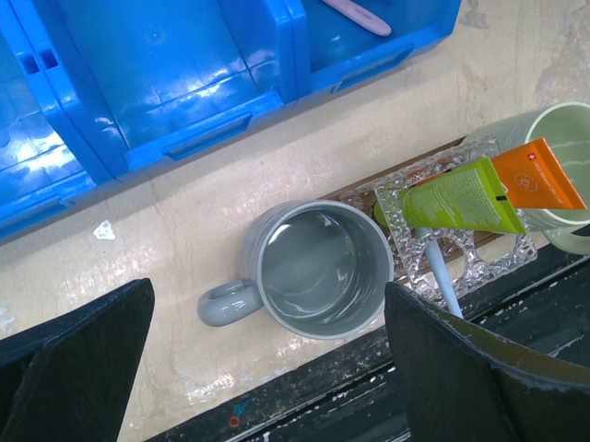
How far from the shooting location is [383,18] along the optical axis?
1.286 ft

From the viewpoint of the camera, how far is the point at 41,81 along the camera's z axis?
0.228m

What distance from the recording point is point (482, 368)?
2.92 inches

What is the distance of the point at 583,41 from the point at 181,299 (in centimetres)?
50.1

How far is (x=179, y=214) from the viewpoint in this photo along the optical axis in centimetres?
34.8

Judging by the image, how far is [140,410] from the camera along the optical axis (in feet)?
1.099

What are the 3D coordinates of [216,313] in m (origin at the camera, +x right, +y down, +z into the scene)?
(-0.050, 0.059, 0.250)

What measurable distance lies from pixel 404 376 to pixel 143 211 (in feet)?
0.922

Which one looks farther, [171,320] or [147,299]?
[171,320]

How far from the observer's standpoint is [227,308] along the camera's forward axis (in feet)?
0.817

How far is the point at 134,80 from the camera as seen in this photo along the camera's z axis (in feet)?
1.124

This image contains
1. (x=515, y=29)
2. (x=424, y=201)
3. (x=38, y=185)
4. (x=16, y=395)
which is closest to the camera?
(x=16, y=395)

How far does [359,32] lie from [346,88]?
0.057 meters

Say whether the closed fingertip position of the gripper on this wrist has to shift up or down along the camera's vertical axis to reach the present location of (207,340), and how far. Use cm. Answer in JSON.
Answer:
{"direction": "down", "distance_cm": 8.0}

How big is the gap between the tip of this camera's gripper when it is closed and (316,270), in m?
0.188

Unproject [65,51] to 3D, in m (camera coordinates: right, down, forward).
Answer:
(-0.157, -0.116, 0.267)

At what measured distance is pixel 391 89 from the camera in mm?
392

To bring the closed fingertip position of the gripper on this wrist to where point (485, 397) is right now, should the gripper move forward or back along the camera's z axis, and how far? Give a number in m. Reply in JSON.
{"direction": "back", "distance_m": 0.075}

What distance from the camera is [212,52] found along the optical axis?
0.357 metres

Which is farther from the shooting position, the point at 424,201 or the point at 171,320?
the point at 171,320

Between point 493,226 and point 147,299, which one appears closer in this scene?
point 147,299

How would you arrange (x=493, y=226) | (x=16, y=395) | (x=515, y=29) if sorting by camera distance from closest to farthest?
1. (x=16, y=395)
2. (x=493, y=226)
3. (x=515, y=29)

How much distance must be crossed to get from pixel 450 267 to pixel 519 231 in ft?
0.255

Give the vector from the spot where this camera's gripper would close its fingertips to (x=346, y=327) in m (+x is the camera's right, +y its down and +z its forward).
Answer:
(0.044, 0.045, 0.113)

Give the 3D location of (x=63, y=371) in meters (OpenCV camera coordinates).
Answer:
(-0.052, 0.034, 0.087)

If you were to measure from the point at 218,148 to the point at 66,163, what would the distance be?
5.00 inches

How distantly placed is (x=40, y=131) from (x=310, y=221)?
23.8 cm
